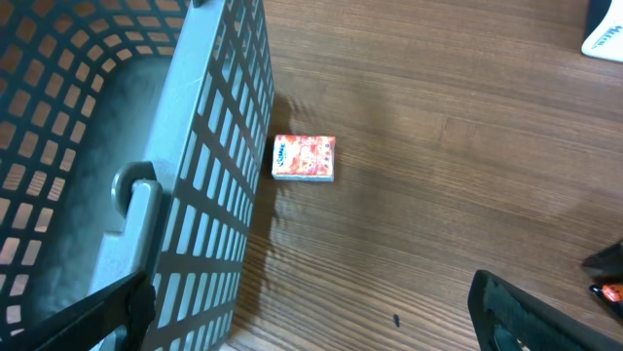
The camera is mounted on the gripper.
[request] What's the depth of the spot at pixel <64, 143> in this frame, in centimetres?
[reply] 36.6
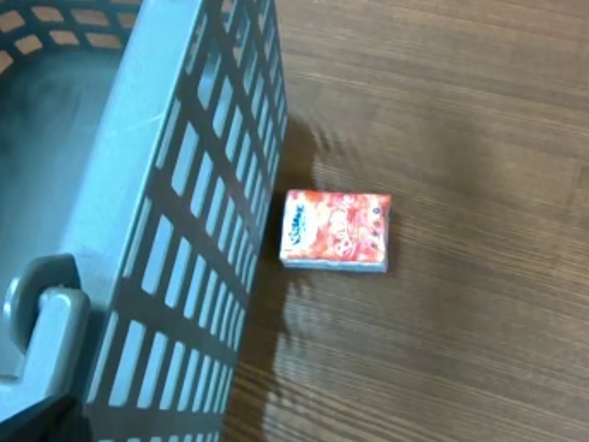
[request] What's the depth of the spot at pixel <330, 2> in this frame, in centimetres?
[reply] 49.3
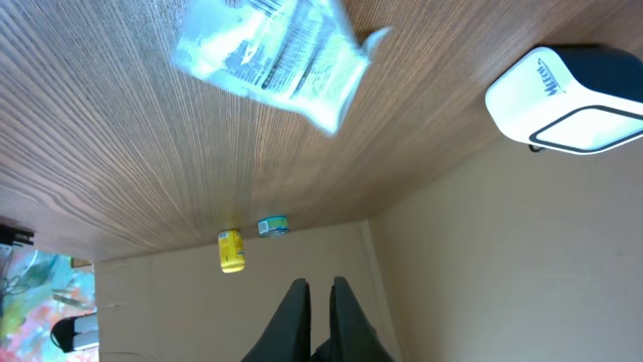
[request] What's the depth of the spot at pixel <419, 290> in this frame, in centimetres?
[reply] 80.7
